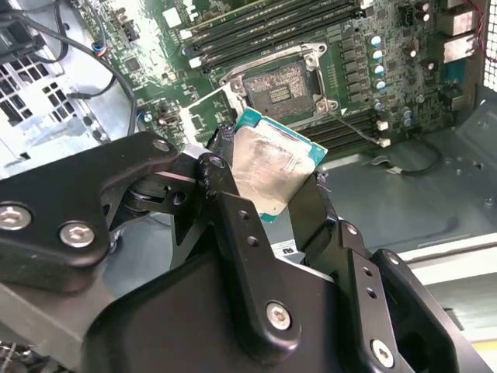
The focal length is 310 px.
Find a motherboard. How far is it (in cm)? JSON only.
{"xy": [377, 66], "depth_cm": 27.5}
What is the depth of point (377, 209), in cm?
26.9
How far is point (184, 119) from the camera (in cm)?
31.6
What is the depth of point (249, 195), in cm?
15.6
